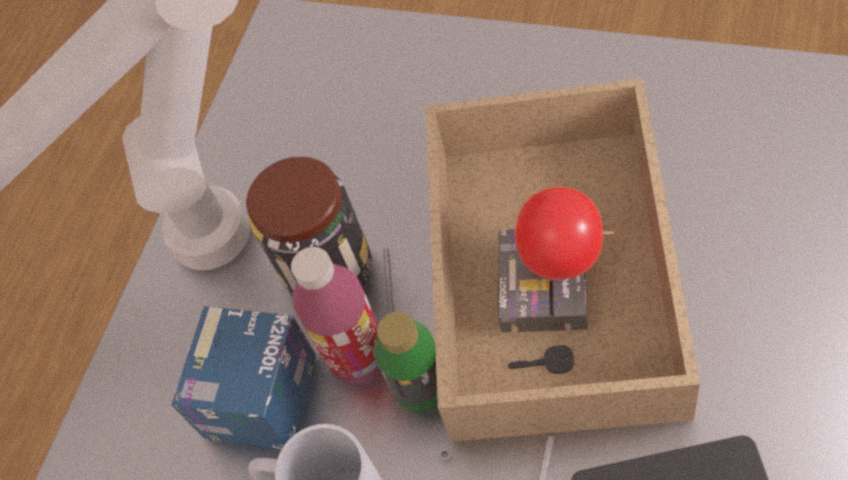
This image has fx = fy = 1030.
The jar seen at (x=305, y=217) sits 84.9 centimetres from the camera.
The z-distance from the camera to the bottle seen at (x=407, y=360) is 81.3 centimetres.
Along the camera's viewing axis, the box seen at (x=245, y=377) is 83.8 centimetres out.
Between the key seen at (x=550, y=360) and the point at (x=573, y=0), the one closer to the camera is the key seen at (x=550, y=360).
The scene depth at the point at (x=777, y=307) is 88.0 centimetres.
Between the point at (x=712, y=215) and the point at (x=328, y=102), the greater distance from the camera belongs to the point at (x=328, y=102).
Along the camera's viewing axis, the point at (x=177, y=184) is 88.5 centimetres out.
